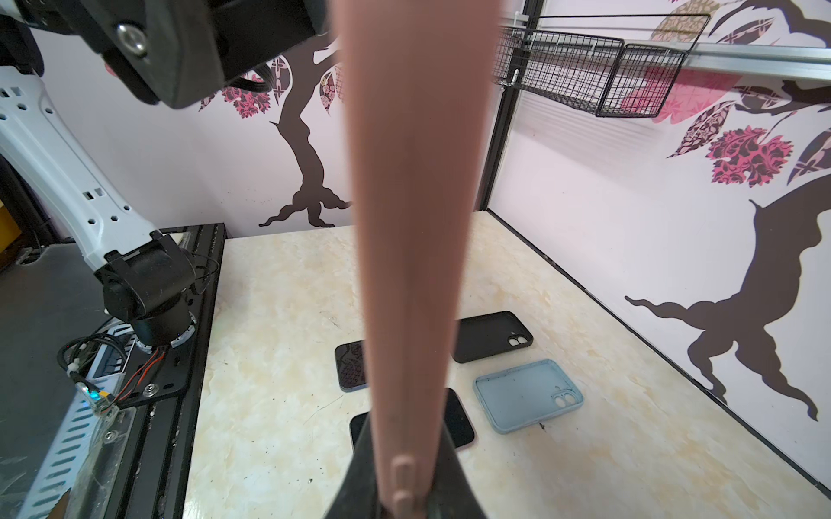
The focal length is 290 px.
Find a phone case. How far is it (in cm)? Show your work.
Pixel: (491, 334)
Endpoints: (484, 315), (494, 355)
Size in the image = √((494 − 484)² + (355 − 315)²) = 41 px
True size ≈ 7.1 cm
Depth = focal length × true size / size in the image = 290 × 7.1 / 41 = 50.2 cm
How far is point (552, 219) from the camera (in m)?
0.73
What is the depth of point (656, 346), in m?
0.55
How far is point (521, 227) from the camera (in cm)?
82.5
